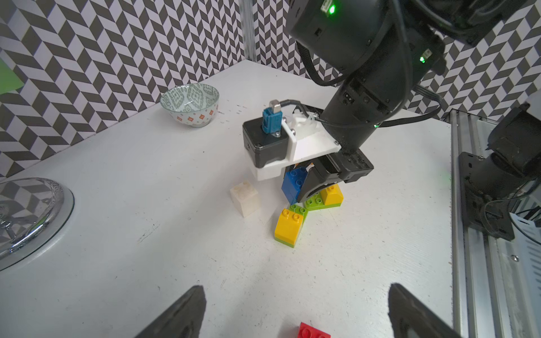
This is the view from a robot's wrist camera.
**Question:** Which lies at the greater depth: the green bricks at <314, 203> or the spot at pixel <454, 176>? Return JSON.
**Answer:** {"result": "spot at pixel <454, 176>"}

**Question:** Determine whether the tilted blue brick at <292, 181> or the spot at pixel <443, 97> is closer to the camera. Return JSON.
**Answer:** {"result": "tilted blue brick at <292, 181>"}

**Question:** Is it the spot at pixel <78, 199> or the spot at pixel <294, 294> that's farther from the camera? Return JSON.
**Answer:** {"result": "spot at pixel <78, 199>"}

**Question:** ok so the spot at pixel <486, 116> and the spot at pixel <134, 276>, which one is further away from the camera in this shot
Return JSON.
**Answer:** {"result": "spot at pixel <486, 116>"}

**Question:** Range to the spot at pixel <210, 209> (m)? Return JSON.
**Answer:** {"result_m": 0.300}

